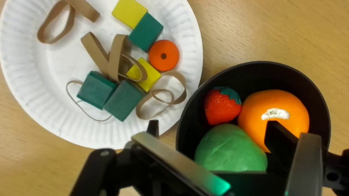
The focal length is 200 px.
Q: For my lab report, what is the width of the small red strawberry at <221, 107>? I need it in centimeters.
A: roughly 4.2 cm
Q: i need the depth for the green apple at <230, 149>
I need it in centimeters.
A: roughly 19.8 cm
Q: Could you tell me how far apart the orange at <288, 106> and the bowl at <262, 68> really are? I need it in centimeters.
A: roughly 4.8 cm
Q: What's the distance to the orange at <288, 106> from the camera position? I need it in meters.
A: roughly 0.208 m
